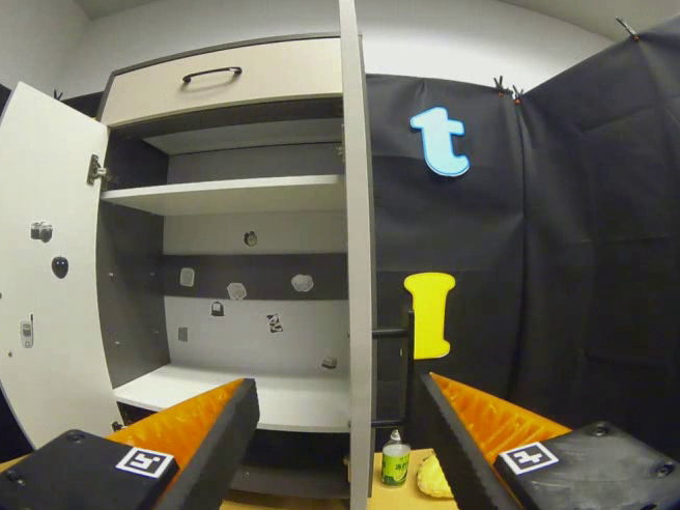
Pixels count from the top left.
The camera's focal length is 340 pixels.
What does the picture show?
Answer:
A gripper in front of an open, sticker-decorated cabinet, next to a black-covered wall with two colourful letters on it.
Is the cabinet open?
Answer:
Yes, it's open.
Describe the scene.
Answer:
A tall cabinet stands open, showing mostly empty white shelves and a dark interior with small stickers on its back panel. To its right, black sheeting covers the wall and carries a blue letter t and a yellow letter I, with a small green-labelled bottle and a yellow object below. Two orange and black gripper fingers with square markers reach in from the bottom of the view.
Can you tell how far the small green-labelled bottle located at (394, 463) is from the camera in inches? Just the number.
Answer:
22.9
